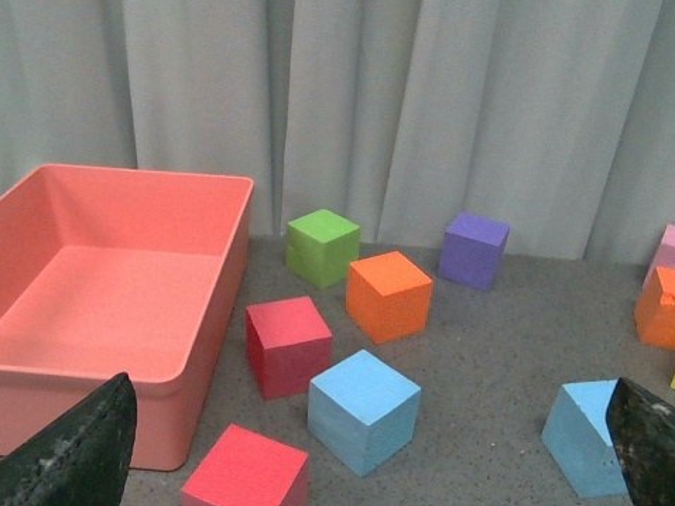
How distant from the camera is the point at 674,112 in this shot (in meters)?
0.640

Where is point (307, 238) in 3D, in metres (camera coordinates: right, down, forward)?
(-0.034, -0.016, 0.622)

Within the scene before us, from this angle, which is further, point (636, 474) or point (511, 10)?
point (511, 10)

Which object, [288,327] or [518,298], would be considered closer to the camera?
[288,327]

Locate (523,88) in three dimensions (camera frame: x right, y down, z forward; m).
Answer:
(0.201, -0.178, 0.632)

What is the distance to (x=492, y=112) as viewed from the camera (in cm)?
65.3

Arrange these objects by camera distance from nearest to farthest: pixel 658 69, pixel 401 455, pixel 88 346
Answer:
pixel 401 455, pixel 88 346, pixel 658 69

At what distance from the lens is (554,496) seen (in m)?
0.415

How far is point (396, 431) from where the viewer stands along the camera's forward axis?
16.60 inches

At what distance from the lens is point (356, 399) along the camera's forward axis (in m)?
0.408

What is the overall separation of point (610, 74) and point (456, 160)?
0.176m

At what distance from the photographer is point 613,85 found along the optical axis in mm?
616

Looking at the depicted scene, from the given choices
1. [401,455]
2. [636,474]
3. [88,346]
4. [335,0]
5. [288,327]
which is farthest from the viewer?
[335,0]

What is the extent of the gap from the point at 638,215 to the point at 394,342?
361 millimetres

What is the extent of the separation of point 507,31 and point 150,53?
0.387 meters

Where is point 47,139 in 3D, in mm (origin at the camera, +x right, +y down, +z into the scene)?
(-347, -136, 667)

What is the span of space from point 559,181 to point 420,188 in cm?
16.0

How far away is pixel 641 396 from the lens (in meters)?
0.092

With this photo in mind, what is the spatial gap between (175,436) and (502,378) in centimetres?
30.5

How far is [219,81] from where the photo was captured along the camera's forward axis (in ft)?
2.107

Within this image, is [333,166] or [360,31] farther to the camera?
[333,166]

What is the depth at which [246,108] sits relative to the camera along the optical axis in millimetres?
654

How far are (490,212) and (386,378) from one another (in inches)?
13.76
